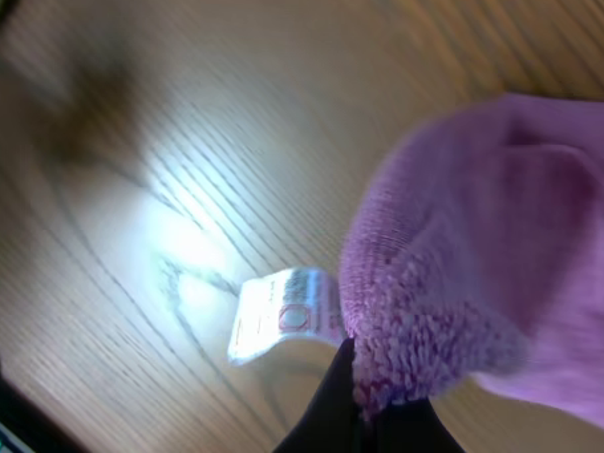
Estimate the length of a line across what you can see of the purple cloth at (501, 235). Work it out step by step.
Actual span ≈ 20.8 cm
Opposite edges: (462, 112), (556, 407)
Apparent span = √((556 - 462)² + (407 - 112)²) = 310 px
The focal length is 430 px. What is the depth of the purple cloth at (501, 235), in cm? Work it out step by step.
Distance = focal length · actual span / apparent span = 430 · 20.8 / 310 = 28.9 cm
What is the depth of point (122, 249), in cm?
29.6
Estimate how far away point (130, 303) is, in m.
0.303
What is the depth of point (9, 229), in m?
0.300
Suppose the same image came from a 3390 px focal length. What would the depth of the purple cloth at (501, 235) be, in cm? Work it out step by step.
Distance = focal length · actual span / apparent span = 3390 · 20.8 / 310 = 227.5 cm
